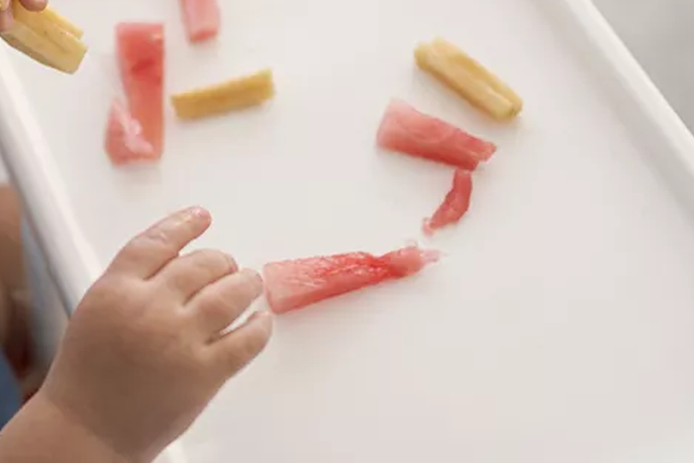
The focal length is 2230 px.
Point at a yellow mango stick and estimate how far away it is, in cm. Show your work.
Pixel: (224, 96)
Edge pixels: (171, 106), (274, 84)
Size in the image = sqrt((274 - 171)^2 + (106 - 84)^2) = 105 px
Actual size ≈ 4.1 cm
Distance from the camera = focal length * actual size / size in the image = 2230 * 4.1 / 105 = 87.1 cm
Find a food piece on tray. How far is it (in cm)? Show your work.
Pixel: (338, 274)
Edge pixels: (267, 289), (439, 254)
Size in the image = sqrt((439 - 267)^2 + (289 - 254)^2) = 176 px
Actual size ≈ 6.4 cm
Distance from the camera = focal length * actual size / size in the image = 2230 * 6.4 / 176 = 81.1 cm
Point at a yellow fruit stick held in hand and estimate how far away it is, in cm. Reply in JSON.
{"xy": [25, 25], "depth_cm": 80.7}
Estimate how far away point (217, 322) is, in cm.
75.8
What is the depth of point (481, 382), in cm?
78.4
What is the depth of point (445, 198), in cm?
82.6
